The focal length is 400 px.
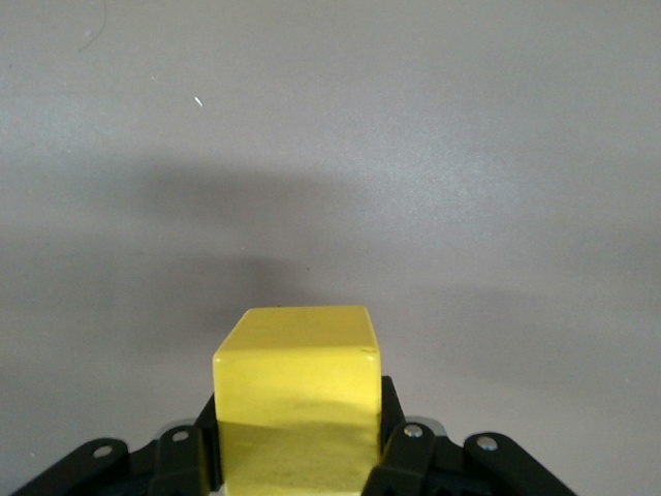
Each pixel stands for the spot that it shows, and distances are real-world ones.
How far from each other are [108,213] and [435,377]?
0.822 ft

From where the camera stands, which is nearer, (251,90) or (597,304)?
(251,90)

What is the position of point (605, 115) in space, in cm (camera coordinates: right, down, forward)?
(17.5, -8.6, 25.4)

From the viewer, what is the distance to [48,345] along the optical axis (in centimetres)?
27.8

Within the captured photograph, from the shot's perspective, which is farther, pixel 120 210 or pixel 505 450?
pixel 120 210

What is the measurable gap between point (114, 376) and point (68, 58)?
0.21 meters

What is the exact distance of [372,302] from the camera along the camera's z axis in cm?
27.5

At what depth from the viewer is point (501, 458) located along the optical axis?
0.328 ft

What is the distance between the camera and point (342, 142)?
0.26m

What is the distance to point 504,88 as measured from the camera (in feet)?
0.82

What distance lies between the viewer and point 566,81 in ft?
0.82

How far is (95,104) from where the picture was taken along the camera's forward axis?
251 millimetres

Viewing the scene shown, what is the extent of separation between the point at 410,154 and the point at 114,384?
0.857ft

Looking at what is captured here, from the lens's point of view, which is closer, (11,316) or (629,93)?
(629,93)

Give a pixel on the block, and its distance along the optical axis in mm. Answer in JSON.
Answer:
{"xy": [296, 383], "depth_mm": 118}

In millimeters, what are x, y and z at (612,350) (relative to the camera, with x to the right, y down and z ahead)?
(199, 72, 281)

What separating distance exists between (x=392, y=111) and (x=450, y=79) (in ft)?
0.13

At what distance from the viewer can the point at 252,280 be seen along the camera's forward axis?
0.27m
